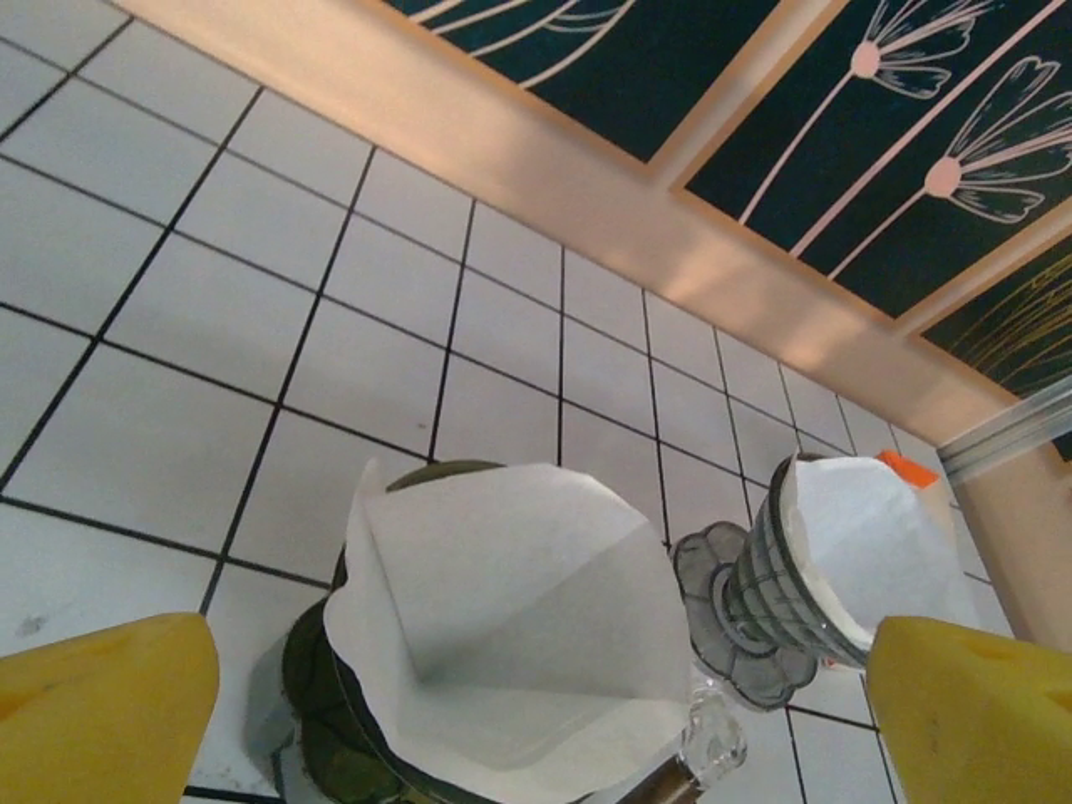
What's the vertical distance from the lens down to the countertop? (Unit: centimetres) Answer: approx. 34.3 cm
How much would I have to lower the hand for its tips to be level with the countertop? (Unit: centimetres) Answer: approx. 26.3 cm
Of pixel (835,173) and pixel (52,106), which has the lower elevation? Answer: pixel (52,106)
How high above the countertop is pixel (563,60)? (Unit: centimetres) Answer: approx. 14.7 cm
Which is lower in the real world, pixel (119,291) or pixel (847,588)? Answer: pixel (119,291)
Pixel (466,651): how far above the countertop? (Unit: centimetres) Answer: approx. 12.9 cm
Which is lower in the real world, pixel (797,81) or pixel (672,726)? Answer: pixel (672,726)
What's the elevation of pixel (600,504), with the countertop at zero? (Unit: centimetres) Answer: approx. 19.5 cm
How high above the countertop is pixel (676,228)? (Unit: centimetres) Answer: approx. 7.3 cm
